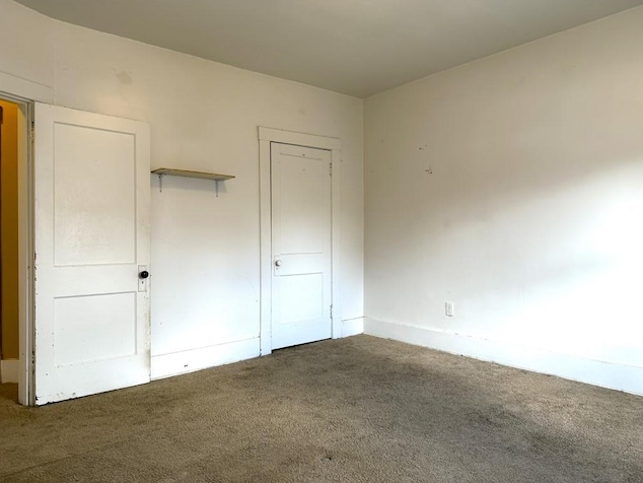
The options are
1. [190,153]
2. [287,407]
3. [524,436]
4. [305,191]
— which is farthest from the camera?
[305,191]

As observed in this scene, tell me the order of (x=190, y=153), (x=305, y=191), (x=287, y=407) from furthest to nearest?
(x=305, y=191)
(x=190, y=153)
(x=287, y=407)

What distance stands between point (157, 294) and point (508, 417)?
106 inches

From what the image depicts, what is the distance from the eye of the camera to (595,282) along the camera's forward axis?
10.6 ft

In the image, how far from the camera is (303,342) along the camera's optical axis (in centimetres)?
453

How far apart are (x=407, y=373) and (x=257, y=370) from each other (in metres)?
1.25

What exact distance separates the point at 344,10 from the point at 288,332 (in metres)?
2.93

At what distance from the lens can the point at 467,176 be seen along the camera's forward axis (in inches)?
159

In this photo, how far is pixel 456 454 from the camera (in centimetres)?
223

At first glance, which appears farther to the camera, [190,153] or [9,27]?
[190,153]

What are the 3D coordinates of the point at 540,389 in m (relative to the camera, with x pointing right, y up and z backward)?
(1.59, -1.07, -3.16)

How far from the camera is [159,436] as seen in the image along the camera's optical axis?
245 cm

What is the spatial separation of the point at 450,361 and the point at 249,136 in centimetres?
277

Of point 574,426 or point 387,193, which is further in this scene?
point 387,193

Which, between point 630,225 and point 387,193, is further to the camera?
point 387,193

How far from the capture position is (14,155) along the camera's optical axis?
352 centimetres

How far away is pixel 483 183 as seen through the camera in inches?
154

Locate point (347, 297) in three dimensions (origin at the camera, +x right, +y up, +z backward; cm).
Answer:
(29, -64, -492)

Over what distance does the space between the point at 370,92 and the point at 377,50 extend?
1.14 meters

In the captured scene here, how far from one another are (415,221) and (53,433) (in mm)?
3463

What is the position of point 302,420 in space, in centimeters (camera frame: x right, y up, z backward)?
(-11, -109, -265)

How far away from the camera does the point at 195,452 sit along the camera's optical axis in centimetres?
227

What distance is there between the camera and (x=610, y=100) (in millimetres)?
3155
